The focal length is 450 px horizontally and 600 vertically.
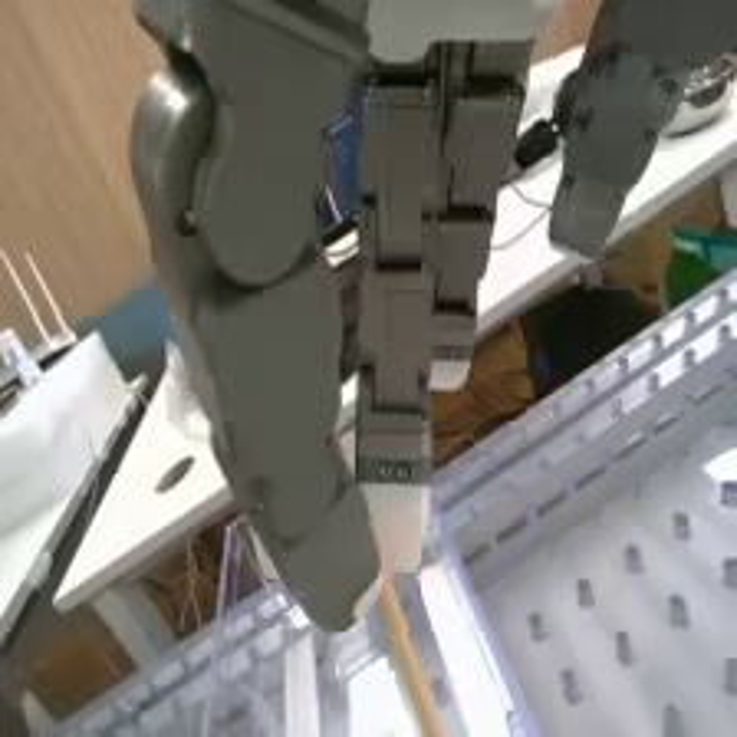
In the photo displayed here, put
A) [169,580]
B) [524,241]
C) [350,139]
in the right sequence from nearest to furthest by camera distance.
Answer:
1. [524,241]
2. [350,139]
3. [169,580]

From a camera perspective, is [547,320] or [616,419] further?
[547,320]

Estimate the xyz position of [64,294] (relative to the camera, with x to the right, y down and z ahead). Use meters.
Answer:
(-1.663, -0.293, 2.405)

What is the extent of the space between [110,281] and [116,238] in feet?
0.592

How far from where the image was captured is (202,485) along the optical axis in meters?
0.596

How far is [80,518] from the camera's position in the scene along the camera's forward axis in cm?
79.2

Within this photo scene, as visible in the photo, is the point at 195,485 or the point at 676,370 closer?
the point at 676,370

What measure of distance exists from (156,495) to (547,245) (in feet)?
2.016

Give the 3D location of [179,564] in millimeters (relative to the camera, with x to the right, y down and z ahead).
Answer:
(-639, 491, 1478)

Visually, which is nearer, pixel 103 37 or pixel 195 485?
pixel 195 485

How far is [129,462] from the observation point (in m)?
0.785

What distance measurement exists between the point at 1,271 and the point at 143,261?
719 millimetres

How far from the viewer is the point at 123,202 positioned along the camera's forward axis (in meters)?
2.343

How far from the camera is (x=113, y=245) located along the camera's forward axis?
7.817ft

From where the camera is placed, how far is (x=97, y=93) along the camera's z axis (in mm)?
2210

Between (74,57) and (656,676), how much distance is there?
9.187ft

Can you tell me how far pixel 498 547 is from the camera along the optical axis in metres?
0.267

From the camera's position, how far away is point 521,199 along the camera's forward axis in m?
0.807

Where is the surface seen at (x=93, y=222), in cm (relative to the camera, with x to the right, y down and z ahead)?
(-146.5, -57.2, 234.4)

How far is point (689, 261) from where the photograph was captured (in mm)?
1134

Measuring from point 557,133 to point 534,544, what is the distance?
30.82 inches

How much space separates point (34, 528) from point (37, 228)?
6.795ft

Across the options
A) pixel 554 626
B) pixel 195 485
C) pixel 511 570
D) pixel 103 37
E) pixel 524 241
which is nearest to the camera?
pixel 554 626
